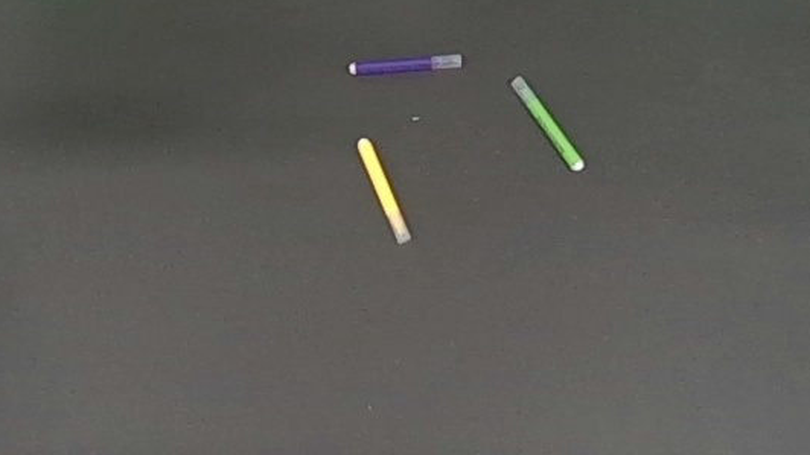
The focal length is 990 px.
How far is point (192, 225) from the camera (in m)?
1.12
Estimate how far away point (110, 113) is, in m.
1.17
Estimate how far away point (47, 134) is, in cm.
116.8
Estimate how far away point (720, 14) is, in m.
1.18
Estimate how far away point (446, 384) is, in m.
1.05
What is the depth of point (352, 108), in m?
1.16
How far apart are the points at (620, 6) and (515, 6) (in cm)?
12.5
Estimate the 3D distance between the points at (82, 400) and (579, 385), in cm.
52.4
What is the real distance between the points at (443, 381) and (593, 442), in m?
0.16
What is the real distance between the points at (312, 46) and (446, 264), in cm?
31.6
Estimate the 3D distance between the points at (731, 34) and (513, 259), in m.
0.39
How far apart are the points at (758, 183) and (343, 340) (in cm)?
49.6
